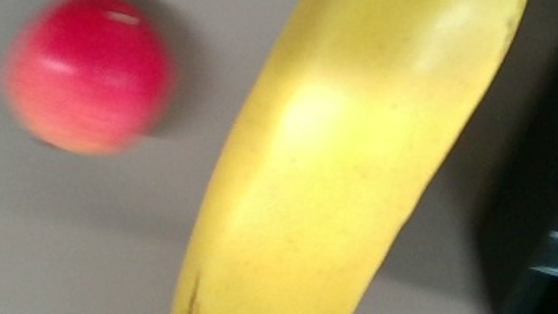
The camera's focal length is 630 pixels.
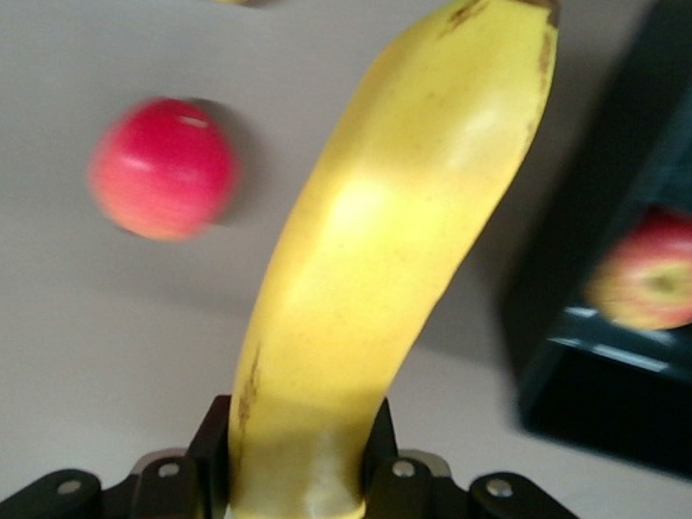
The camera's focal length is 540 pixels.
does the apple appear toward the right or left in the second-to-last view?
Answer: left
